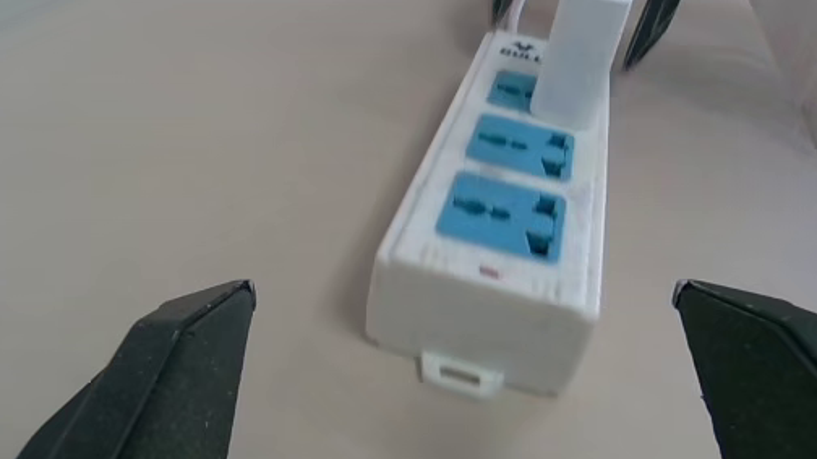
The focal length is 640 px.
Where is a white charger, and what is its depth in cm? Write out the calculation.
Location: (589, 41)
Edge pixels: (549, 37), (615, 55)
Span in the image = √((615 - 549)² + (55 - 37)²) = 68 px
True span ≈ 2.2 cm
Distance = focal length · true span / span in the image = 640 · 2.2 / 68 = 20.7 cm
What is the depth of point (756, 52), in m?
0.386
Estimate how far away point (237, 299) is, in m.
0.093
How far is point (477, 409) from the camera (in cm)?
15.9
